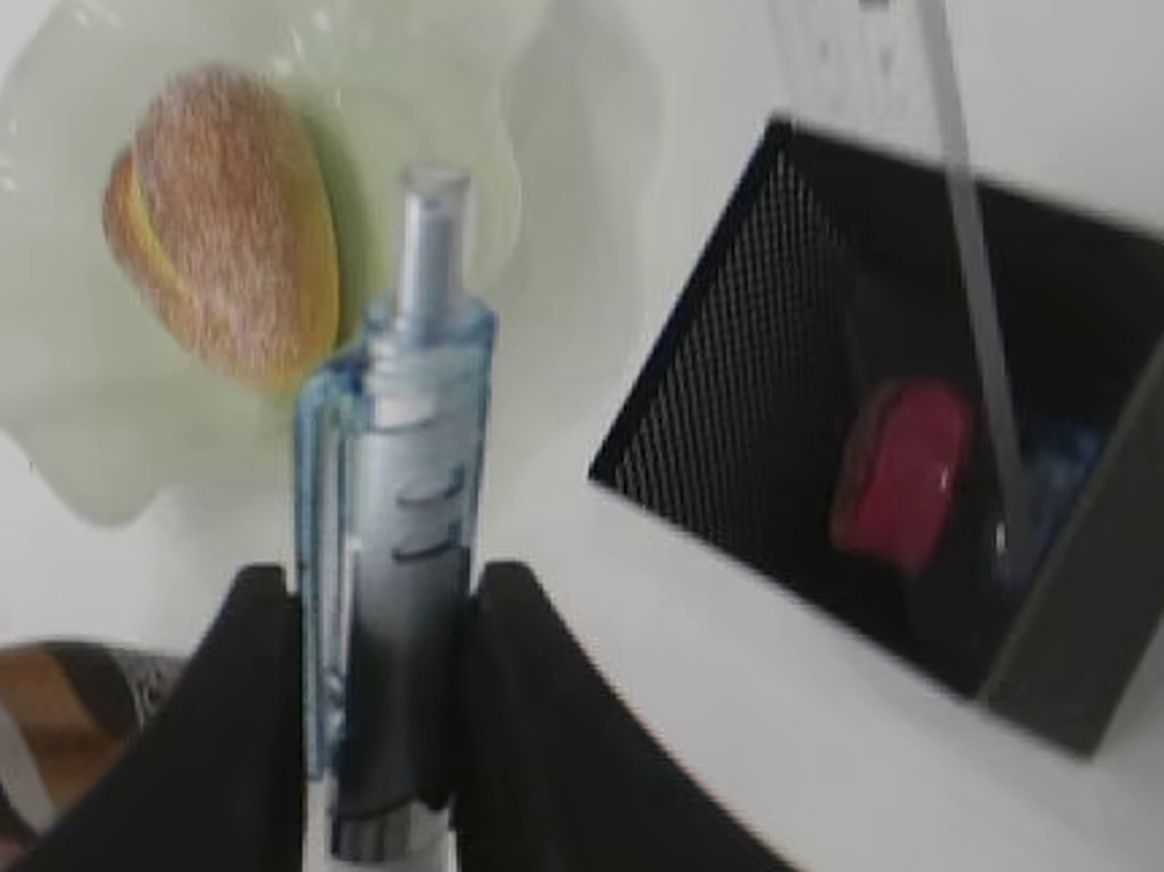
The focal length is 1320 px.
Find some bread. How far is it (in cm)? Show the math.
Position in the image: (217, 228)
Edge pixels: (147, 296), (319, 170)
Span in pixels = sqrt((319 - 147)**2 + (296 - 170)**2) = 213 px
Physical span ~ 6.4 cm
Distance = focal length * physical span / span in pixels = 1320 * 6.4 / 213 = 39.7 cm
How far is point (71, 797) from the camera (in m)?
0.307
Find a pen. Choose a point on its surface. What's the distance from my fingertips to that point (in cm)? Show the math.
Where the fingertips would meet: at (375, 600), depth ~ 12.1 cm
Pen: at (392, 414), depth ~ 10.5 cm
Ahead = object depth - fingertip depth = 10.5 - 12.1 = -1.6 cm
Right of the fingertips ~ 0.2 cm
Down from the fingertips ~ -1.8 cm
Distance = sqrt(ahead**2 + right**2 + down**2) = sqrt((-1.6)**2 + 0.2**2 + (-1.8)**2) = 2.4 cm
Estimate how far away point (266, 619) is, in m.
0.103
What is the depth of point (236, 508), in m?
0.422
